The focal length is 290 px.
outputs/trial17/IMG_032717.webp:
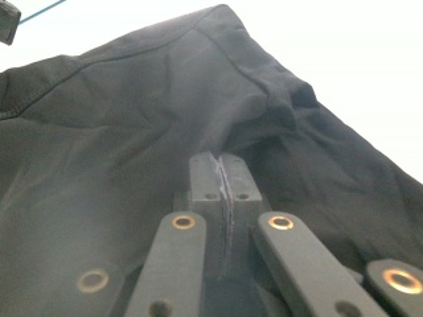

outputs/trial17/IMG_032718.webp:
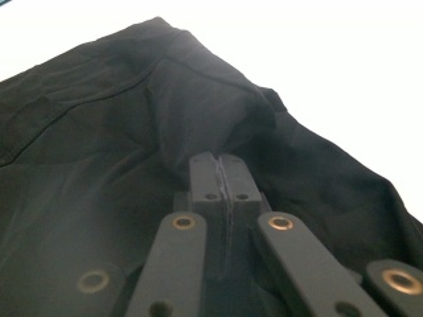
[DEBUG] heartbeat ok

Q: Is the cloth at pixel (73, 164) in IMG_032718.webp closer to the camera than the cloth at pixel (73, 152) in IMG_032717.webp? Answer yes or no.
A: no
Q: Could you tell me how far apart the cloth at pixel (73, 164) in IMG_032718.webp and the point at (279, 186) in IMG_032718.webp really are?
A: 118 millimetres
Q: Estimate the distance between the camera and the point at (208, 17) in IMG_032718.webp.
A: 257 millimetres
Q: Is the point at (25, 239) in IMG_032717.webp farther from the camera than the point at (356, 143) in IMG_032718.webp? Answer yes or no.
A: no
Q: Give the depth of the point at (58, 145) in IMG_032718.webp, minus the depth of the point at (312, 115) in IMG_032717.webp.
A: 45 millimetres
